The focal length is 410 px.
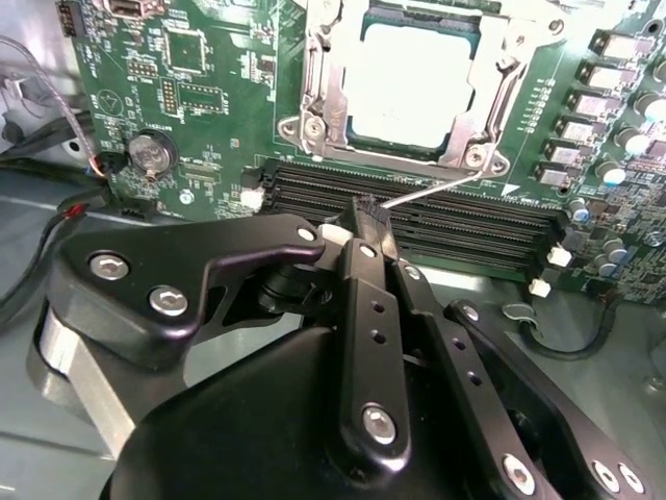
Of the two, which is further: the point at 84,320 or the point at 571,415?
the point at 571,415

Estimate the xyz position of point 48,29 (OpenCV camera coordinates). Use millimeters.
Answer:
(-129, -99, 186)

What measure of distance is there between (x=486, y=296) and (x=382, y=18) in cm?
14.2

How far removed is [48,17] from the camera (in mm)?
182

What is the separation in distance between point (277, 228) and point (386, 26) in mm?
88

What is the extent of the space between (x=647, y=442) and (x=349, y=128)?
172 mm

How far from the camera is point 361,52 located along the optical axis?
153 mm

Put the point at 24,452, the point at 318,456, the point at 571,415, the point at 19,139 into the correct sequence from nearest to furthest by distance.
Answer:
1. the point at 318,456
2. the point at 571,415
3. the point at 24,452
4. the point at 19,139

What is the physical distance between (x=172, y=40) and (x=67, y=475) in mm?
162

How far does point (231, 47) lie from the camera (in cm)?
16.6

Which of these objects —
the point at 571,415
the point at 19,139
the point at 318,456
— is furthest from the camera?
the point at 19,139

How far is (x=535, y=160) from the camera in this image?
0.18 m

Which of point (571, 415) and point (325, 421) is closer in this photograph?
point (325, 421)

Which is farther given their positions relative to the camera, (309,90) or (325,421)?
(309,90)

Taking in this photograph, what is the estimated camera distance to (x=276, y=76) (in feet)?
0.56

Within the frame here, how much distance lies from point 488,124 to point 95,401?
6.29 inches

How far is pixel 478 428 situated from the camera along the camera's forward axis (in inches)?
2.87

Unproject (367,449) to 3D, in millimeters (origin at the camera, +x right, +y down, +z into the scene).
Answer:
(5, 30, 61)

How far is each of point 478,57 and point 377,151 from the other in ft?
0.18

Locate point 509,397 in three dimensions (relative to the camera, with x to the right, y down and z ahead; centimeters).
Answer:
(4.3, 3.7, 10.0)

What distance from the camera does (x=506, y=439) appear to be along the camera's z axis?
73mm

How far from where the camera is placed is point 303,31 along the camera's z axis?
15.8 centimetres

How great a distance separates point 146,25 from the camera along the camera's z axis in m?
0.17
